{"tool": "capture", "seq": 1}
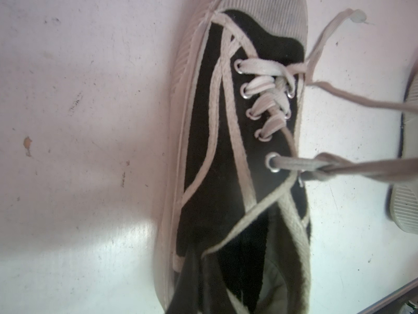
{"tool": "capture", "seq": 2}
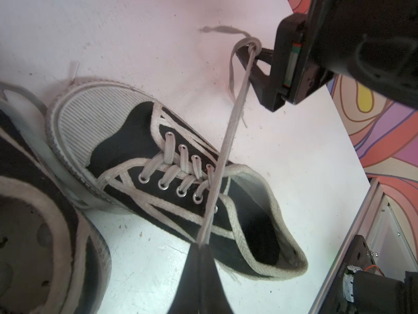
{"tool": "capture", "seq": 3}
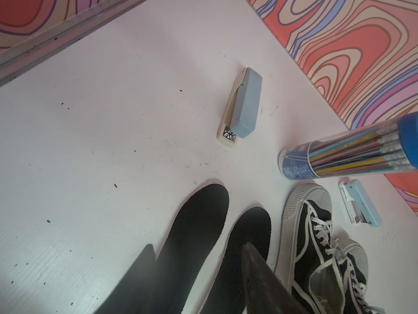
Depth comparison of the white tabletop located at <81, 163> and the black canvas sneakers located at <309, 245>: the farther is the black canvas sneakers.
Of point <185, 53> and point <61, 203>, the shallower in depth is point <61, 203>.
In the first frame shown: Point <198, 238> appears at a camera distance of 9.6cm.
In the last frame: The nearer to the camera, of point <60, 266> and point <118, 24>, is point <60, 266>.
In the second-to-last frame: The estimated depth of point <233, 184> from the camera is 15.1cm.
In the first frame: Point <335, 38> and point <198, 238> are 24.4cm apart.
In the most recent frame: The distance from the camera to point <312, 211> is 35.2cm.
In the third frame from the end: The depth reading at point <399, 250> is 33.5cm.
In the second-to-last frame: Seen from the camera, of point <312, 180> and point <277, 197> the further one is point <312, 180>.
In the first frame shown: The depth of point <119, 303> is 12.8cm.
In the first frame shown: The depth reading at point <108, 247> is 12.1cm.
